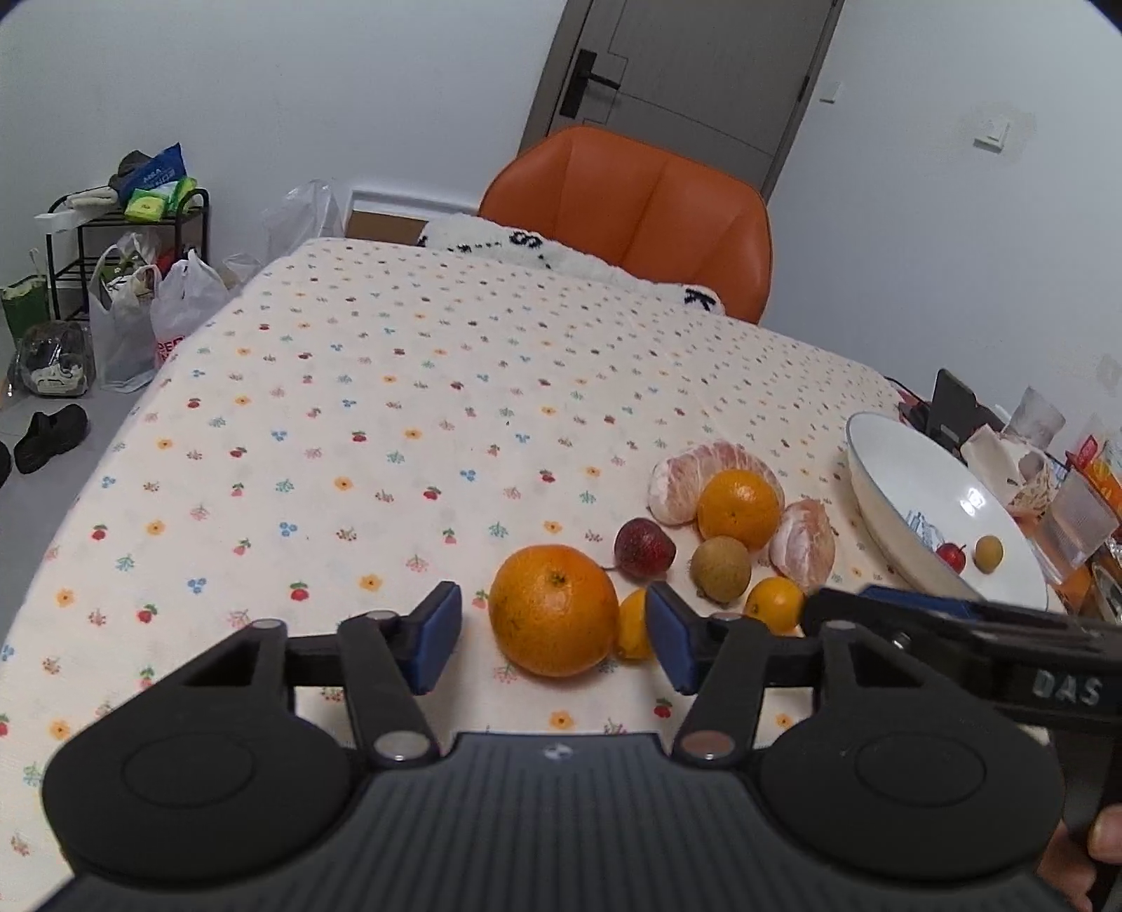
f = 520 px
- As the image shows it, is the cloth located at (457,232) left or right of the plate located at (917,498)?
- left
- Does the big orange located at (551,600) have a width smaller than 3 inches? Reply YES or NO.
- YES
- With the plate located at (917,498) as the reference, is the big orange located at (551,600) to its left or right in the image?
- left
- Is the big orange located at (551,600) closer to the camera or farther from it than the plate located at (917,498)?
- closer
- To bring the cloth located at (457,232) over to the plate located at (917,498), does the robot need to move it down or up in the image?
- down
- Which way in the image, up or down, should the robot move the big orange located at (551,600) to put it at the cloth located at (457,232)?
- up
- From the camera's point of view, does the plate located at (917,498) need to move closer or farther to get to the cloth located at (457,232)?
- farther
